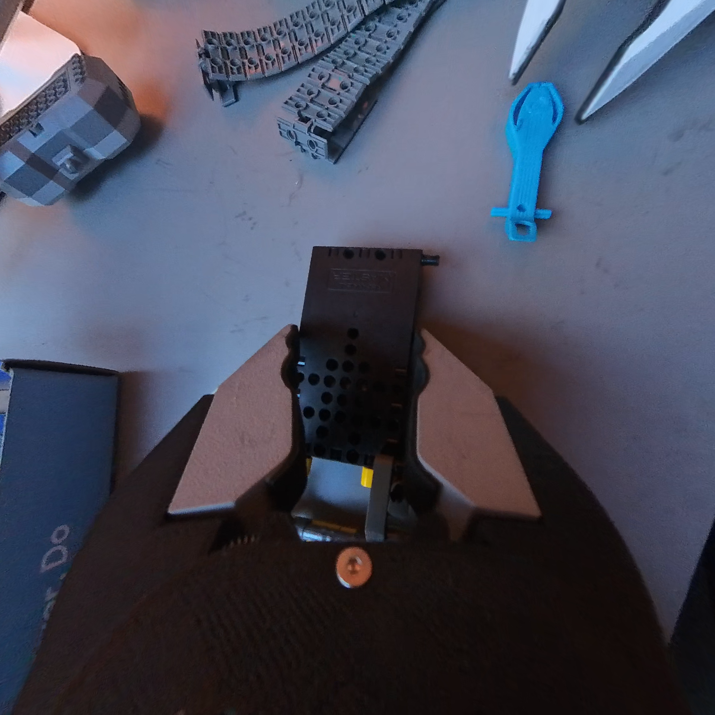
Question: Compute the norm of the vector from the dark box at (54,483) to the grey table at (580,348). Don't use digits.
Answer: eleven inches

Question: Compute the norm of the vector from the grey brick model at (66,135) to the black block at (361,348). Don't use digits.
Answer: nine inches

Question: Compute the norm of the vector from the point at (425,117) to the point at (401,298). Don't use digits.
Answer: five inches

